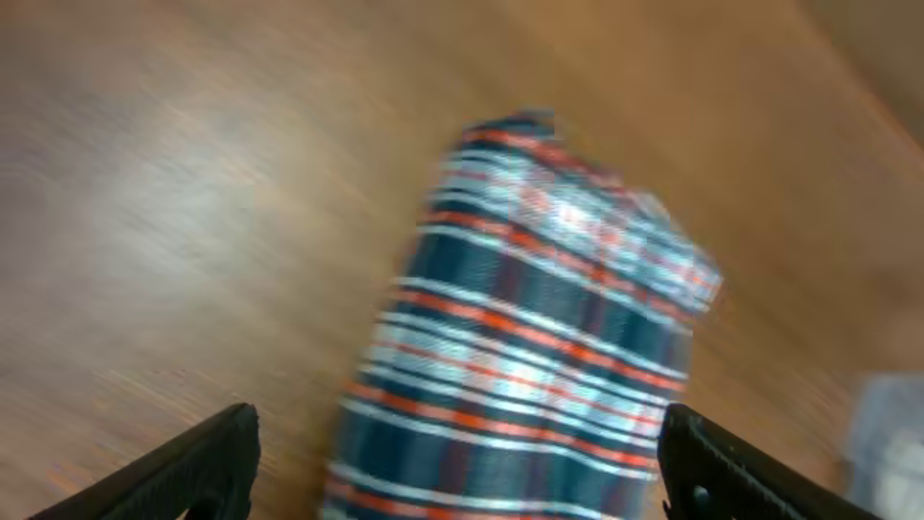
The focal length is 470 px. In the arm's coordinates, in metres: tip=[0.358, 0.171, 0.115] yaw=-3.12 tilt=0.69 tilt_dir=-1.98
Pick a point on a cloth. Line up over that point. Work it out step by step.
Cloth: at (521, 377)
Where the gripper would land: (374, 379)
Error right in the picture ≈ 0.058 m
Error up in the picture ≈ 0.001 m
Picture right, in the arm's axes = (cos(yaw), sin(yaw)) = (cos(-3.12), sin(-3.12)) = (-1.000, -0.022)
Picture up, in the arm's axes = (-sin(yaw), cos(yaw)) = (0.022, -1.000)
Move = error right · picture right + error up · picture up = 0.058 · (-1.000, -0.022) + 0.001 · (0.022, -1.000) = (-0.058, -0.002) m
Target = tip + move = (0.358, 0.171) + (-0.058, -0.002) = (0.300, 0.169) m
Length of the move = √((-0.058)² + (-0.002)²) = 0.058 m
Already lined up (within 0.02 m)? 0.058 ≥ 0.02, so no
